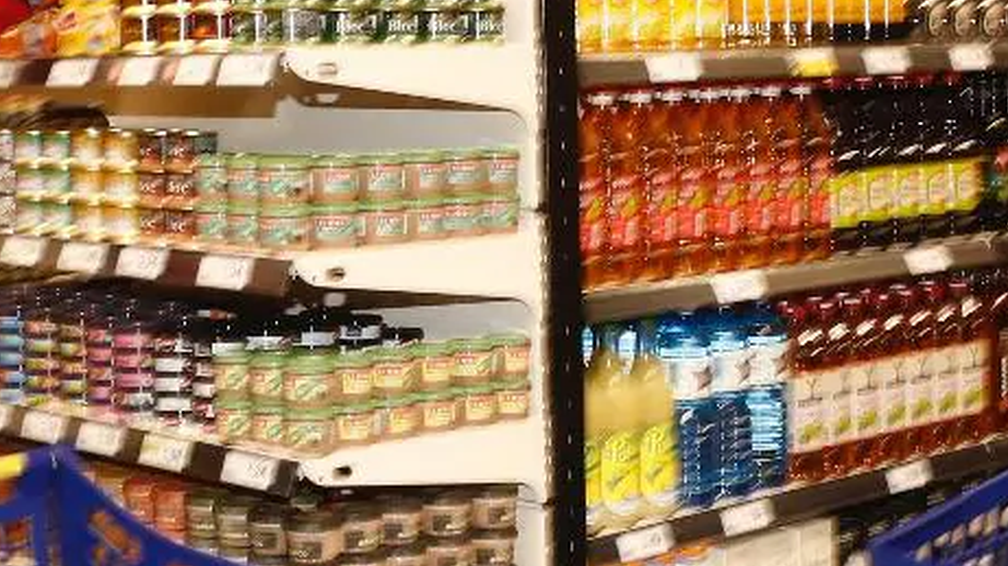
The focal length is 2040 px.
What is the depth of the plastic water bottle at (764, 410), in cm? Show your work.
Edges: (765, 305), (767, 489)
Physical span ~ 33.6 cm
Apparent span = sqrt((767 - 765)**2 + (489 - 305)**2) = 184 px
Distance from the camera = focal length * physical span / apparent span = 2040 * 33.6 / 184 = 372.5 cm
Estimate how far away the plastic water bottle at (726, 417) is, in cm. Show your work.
Edges: (728, 311), (728, 499)
Physical span ~ 33.9 cm
Apparent span = 499 - 311 = 188 px
Distance from the camera = focal length * physical span / apparent span = 2040 * 33.9 / 188 = 367.9 cm
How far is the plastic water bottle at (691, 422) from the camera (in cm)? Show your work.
Edges: (678, 315), (704, 507)
Physical span ~ 34.6 cm
Apparent span = sqrt((704 - 678)**2 + (507 - 315)**2) = 194 px
Distance from the camera = focal length * physical span / apparent span = 2040 * 34.6 / 194 = 363.8 cm
